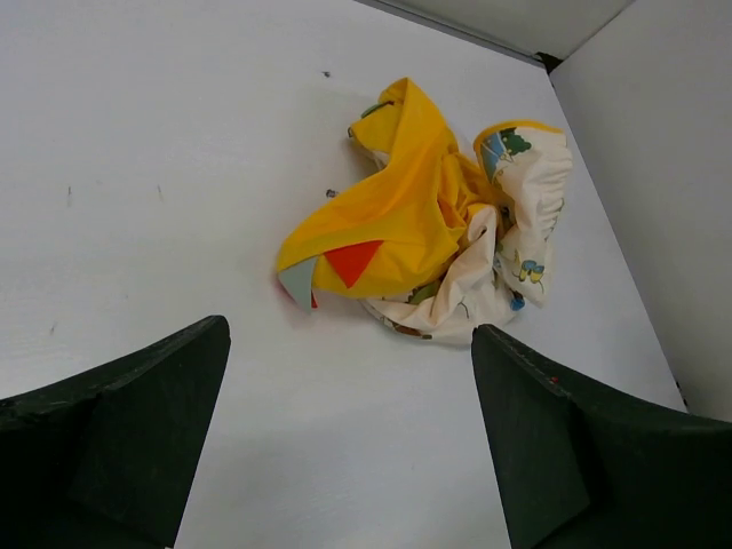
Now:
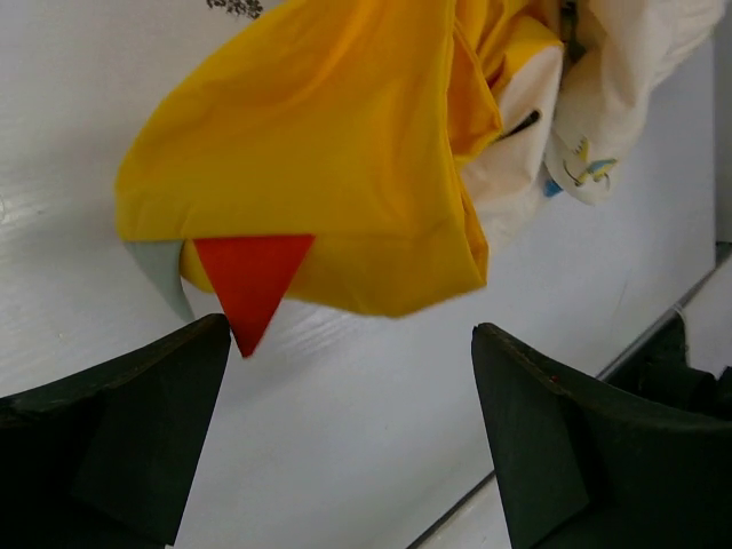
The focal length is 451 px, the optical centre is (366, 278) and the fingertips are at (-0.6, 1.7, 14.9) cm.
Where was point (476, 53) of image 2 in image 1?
[455, 208]
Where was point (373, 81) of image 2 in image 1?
[406, 200]
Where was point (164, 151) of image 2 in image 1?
[314, 226]
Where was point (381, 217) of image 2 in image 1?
[412, 238]
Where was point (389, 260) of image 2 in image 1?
[415, 252]
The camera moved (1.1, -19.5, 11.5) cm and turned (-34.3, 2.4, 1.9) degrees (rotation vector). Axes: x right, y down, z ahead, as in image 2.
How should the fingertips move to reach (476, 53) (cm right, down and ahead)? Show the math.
In image 1: (455, 208)
Lens distortion: small
Corrected for the turn = (455, 208) rotated by (34.3, -2.4, -1.9) degrees = (454, -146)
Shift in y = -146 − 53 = -199 px
Pixels from centre = -146 − 278 = -424 px
Depth = (focal length × move down − pixels from centre × move ahead) / shift = (451 × (-19.5) − (-424) × 11.5) / (-199) = (-8794.5 − (-4876)) / (-199) = -3918.5 / (-199) = 19.7 cm
Right of the camera = (x − centre x) × depth / focal length = (476 − 366) × 19.7 / 451 = 4.8 cm
Down from the camera = (y − centre y) × depth / focal length = (53 − 278) × 19.7 / 451 = -9.8 cm
From the fingertips = (right, down, depth) − fingertips = (4.8, -9.8, 19.7) − (-0.6, 1.7, 14.9) = (5.4, -11.5, 4.8) cm
Between the fingers? no
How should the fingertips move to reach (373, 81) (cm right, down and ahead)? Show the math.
In image 1: (406, 200)
Lens distortion: small
Corrected for the turn = (406, 200) rotated by (34.3, -2.4, -1.9) degrees = (388, -160)
Shift in y = -160 − 81 = -241 px
Pixels from centre = -160 − 278 = -438 px
Depth = (focal length × move down − pixels from centre × move ahead) / shift = (451 × (-19.5) − (-438) × 11.5) / (-241) = (-8794.5 − (-5037)) / (-241) = -3757.5 / (-241) = 15.6 cm
Right of the camera = (x − centre x) × depth / focal length = (373 − 366) × 15.6 / 451 = 0.2 cm
Down from the camera = (y − centre y) × depth / focal length = (81 − 278) × 15.6 / 451 = -6.8 cm
From the fingertips = (right, down, depth) − fingertips = (0.2, -6.8, 15.6) − (-0.6, 1.7, 14.9) = (0.8, -8.5, 0.7) cm
Between the fingers? no
